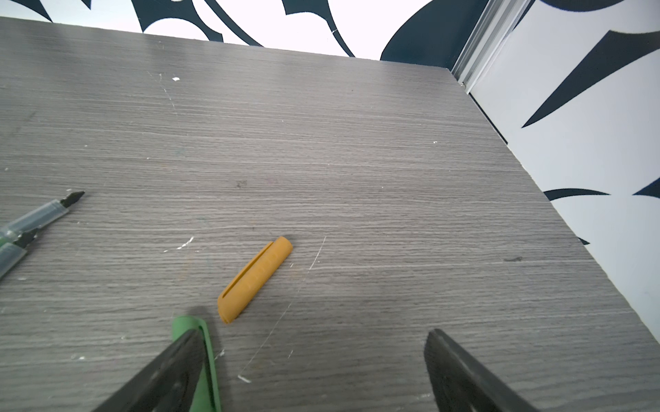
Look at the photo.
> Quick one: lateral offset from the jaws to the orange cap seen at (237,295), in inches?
Laterally, the orange cap seen at (237,295) lies away from the gripper tips by 1.9 in left.
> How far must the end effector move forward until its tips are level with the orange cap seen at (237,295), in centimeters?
The orange cap seen at (237,295) lies ahead of the gripper tips, along the gripper axis, by 3.8 cm.
